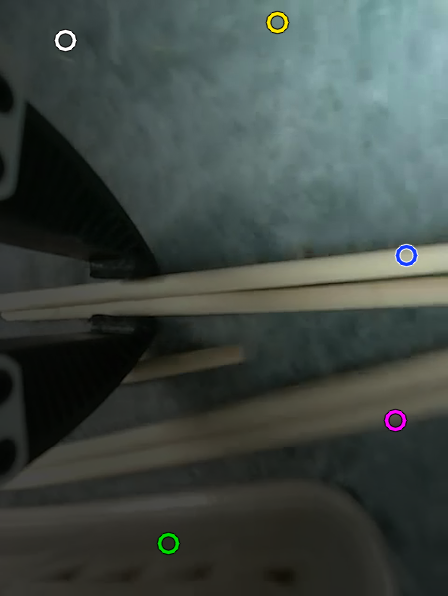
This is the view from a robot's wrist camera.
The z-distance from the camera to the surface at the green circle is 4in.
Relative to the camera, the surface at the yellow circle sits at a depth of 4in.
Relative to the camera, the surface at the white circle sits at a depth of 5in.
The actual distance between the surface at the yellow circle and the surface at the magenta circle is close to 4in.
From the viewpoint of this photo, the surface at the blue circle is 4in away.
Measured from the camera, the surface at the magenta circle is 4in away.
